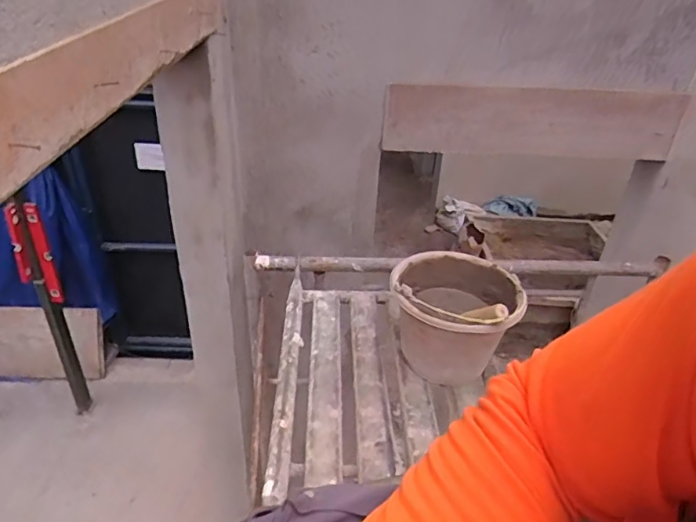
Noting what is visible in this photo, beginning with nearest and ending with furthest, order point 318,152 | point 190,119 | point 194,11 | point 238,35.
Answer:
point 194,11
point 190,119
point 238,35
point 318,152

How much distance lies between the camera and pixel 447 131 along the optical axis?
1596 mm

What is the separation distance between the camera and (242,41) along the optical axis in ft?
5.018

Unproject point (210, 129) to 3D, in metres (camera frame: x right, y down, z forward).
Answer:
(-0.345, -0.330, 1.337)

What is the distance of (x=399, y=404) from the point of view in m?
1.061

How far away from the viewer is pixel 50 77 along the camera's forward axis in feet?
1.990

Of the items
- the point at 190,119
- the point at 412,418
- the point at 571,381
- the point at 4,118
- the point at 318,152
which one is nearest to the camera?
the point at 571,381

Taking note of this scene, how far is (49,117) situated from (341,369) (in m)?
0.741

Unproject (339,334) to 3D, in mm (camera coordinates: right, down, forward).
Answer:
(-19, 171, 1240)

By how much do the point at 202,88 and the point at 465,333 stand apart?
861mm

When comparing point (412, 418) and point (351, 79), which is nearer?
point (412, 418)

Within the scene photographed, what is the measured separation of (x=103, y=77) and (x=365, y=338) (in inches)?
29.67

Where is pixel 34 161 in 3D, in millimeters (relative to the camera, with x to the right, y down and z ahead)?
(-331, -105, 561)

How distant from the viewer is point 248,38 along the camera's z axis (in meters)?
1.526

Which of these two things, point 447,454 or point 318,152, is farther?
point 318,152

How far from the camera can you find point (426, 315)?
3.291 feet

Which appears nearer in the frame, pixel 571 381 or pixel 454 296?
pixel 571 381

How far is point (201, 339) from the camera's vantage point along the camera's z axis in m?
1.763

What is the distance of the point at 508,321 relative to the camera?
0.959 metres

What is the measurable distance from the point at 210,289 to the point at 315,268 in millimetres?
354

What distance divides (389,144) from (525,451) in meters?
1.408

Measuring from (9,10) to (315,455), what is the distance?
31.65 inches

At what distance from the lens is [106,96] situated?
723 millimetres
